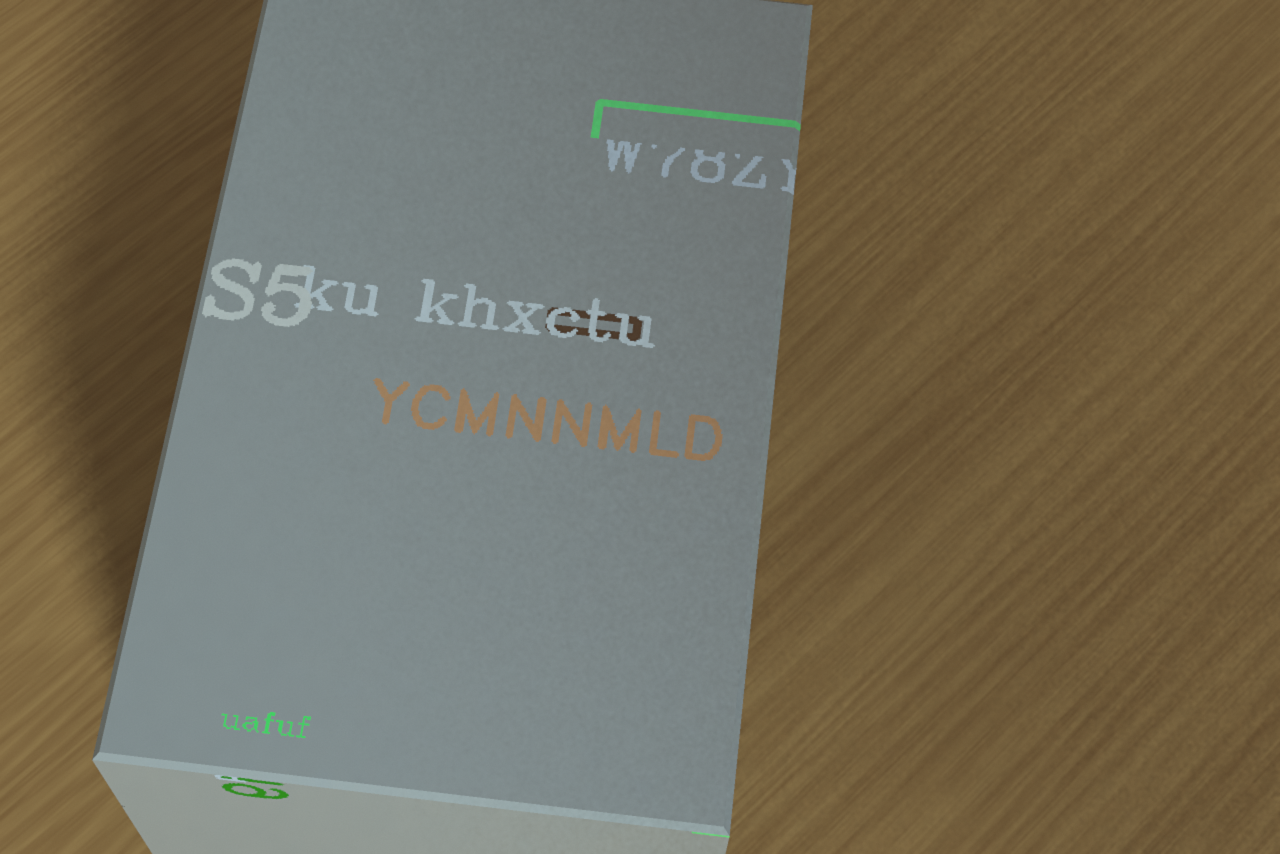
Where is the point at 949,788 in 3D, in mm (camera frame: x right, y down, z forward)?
(45, 52, 333)

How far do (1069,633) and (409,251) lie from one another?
0.389 feet

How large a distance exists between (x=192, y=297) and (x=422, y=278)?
8.3cm

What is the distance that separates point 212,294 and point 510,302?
0.038m

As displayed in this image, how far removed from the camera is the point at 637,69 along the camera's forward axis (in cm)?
30.7

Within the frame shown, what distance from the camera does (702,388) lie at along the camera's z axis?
0.942 ft

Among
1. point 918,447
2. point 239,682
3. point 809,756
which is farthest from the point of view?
point 918,447

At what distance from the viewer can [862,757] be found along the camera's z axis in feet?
1.096

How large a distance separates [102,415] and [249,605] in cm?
9.2

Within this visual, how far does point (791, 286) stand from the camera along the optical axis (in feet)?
1.206

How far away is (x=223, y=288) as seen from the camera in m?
0.291

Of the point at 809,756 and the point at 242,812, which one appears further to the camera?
the point at 809,756

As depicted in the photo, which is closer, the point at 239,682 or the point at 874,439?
the point at 239,682

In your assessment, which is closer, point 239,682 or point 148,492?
point 239,682

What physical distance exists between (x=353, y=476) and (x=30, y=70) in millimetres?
137

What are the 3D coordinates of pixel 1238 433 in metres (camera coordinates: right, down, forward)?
(0.094, 0.001, 0.358)

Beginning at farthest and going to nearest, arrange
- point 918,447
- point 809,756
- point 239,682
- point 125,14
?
1. point 125,14
2. point 918,447
3. point 809,756
4. point 239,682

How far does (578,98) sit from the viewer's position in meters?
0.305

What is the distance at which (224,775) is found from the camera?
0.265m

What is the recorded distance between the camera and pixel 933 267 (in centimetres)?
37.0

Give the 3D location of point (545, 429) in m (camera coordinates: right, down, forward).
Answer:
(-0.012, 0.000, 0.284)

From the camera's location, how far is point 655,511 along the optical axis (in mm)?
280
